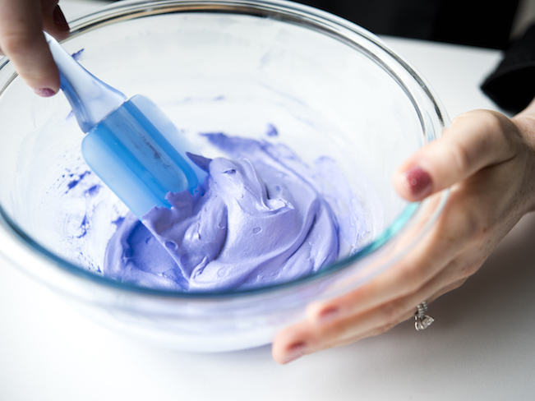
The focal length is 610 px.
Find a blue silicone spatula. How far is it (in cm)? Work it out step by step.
Location: (126, 138)
Opposite edges: (46, 34), (172, 191)
Span in pixels = √((172 − 46)² + (191 − 34)²) = 201 px
Actual span ≈ 12.0 cm
Depth = focal length × actual span / span in pixels = 610 × 12.0 / 201 = 36.4 cm
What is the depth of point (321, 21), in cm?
40.0
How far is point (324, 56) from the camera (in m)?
0.416
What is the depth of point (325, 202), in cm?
41.7
